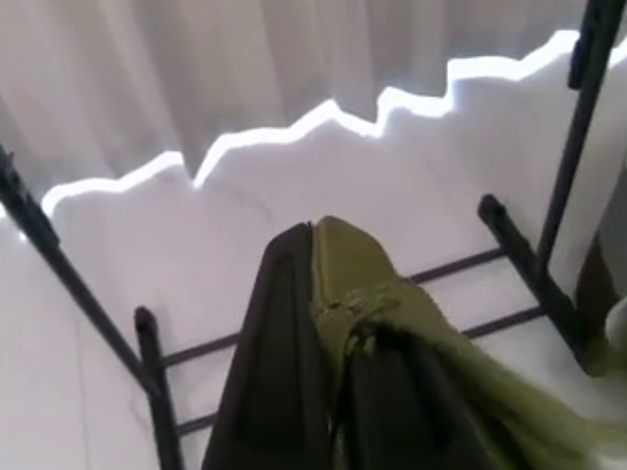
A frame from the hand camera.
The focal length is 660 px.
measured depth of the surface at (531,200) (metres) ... 1.4
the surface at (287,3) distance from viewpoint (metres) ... 1.4
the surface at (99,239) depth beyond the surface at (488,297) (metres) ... 0.2
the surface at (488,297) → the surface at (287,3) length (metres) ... 0.7
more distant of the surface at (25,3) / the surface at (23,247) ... surface at (23,247)
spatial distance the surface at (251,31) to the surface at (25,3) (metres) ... 0.4
